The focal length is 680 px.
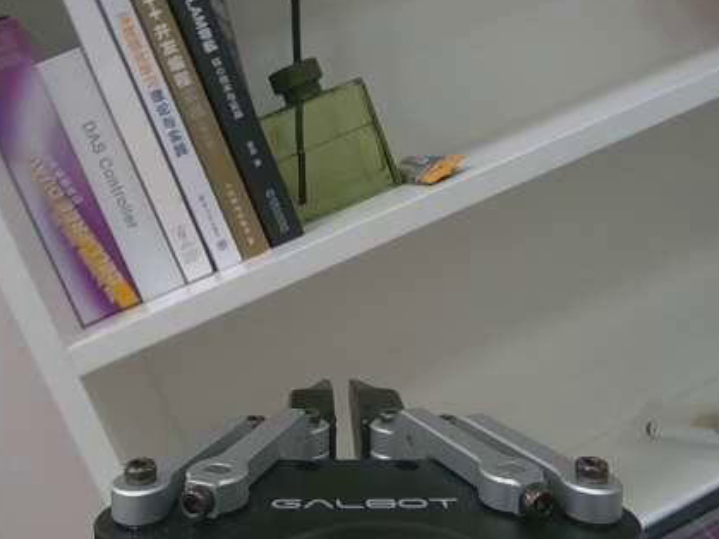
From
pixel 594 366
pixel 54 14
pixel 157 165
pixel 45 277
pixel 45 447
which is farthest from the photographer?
pixel 594 366

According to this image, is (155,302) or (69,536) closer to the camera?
(155,302)

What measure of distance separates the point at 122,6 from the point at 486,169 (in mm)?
253

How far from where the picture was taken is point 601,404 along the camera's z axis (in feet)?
2.427

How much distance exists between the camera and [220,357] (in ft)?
2.093

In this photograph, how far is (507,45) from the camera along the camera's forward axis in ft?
2.201

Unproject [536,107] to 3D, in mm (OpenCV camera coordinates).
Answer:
(176, -163, 684)

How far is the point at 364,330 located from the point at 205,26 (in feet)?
1.129

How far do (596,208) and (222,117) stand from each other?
0.438m

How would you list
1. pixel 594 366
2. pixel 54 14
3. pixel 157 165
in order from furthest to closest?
pixel 594 366 → pixel 54 14 → pixel 157 165

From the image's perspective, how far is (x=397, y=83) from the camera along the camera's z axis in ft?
2.128

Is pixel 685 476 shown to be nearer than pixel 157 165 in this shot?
No

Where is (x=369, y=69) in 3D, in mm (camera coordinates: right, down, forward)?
(9, -192, 641)

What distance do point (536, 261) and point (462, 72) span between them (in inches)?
8.09

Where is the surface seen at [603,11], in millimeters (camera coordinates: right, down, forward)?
(246, -263, 692)

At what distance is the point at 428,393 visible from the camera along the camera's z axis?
693 millimetres

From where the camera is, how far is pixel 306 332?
65.6cm

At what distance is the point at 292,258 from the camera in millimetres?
403

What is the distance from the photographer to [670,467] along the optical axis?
65.3cm

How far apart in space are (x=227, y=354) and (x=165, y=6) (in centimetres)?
33.5

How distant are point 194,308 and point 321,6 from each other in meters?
0.361

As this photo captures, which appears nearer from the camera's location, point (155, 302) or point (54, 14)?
point (155, 302)

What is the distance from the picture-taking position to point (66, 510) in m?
0.629
